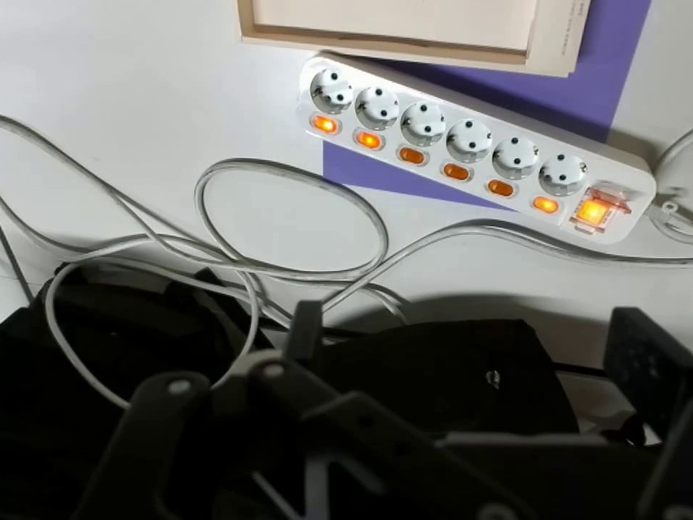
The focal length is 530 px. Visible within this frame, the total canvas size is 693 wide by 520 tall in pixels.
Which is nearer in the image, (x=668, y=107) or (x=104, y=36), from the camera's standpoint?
(x=668, y=107)

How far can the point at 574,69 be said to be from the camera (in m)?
0.430

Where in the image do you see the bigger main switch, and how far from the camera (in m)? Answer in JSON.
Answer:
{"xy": [592, 211], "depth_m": 0.452}

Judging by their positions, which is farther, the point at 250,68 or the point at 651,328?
the point at 250,68

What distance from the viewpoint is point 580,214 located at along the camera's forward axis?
0.457 m

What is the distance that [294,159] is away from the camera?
0.553 meters

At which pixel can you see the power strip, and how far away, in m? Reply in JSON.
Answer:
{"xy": [474, 144], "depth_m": 0.467}

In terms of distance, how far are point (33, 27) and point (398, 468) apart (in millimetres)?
629

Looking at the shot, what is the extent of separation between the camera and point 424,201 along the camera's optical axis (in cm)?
53.7

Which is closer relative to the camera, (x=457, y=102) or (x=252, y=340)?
(x=457, y=102)

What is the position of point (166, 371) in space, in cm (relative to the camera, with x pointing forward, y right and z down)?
(65.8, -22.0, 13.7)

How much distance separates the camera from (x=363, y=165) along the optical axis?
1.746 ft

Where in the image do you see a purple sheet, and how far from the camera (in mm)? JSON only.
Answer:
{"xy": [626, 43], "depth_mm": 411}

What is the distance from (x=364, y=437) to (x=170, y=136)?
0.554m

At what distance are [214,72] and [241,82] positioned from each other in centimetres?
2.8

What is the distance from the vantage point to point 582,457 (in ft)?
0.298

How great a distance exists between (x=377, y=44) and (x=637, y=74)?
215 millimetres

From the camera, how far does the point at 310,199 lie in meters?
0.574

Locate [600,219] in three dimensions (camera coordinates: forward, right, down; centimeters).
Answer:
(45.3, 22.2, -3.5)

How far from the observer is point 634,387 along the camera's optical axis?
14.1 centimetres

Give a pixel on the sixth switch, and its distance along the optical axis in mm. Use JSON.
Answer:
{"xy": [545, 205], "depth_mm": 463}
